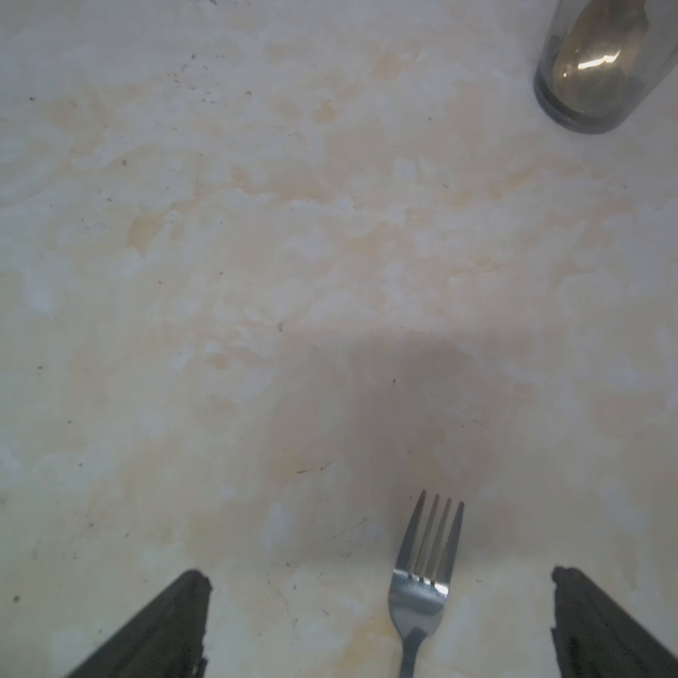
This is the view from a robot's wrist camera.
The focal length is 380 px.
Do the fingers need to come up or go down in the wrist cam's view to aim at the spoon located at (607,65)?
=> Up.
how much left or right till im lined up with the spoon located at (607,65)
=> Right by 10.5 centimeters.
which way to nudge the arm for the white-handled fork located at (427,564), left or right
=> Right.
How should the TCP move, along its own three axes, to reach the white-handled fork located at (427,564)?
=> Right by 1.6 centimeters, down by 5.1 centimeters, forward by 4.0 centimeters.
